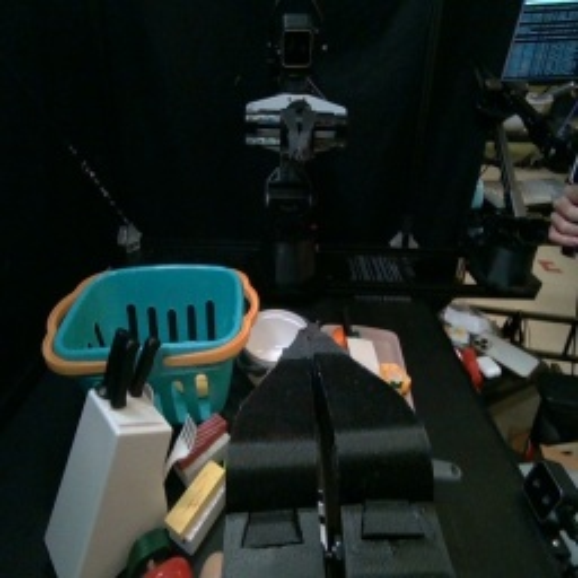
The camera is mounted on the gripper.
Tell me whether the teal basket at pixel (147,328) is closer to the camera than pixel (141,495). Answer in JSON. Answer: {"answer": false}
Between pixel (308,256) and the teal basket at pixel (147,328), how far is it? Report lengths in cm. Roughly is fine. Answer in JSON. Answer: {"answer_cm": 33}
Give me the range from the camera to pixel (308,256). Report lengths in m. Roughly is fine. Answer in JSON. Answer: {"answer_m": 0.74}
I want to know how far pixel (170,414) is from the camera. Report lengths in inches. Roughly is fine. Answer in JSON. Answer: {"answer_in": 19}
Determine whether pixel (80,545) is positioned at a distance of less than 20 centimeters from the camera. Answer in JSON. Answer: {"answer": false}
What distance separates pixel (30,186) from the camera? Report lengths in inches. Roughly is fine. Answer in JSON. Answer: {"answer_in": 24}
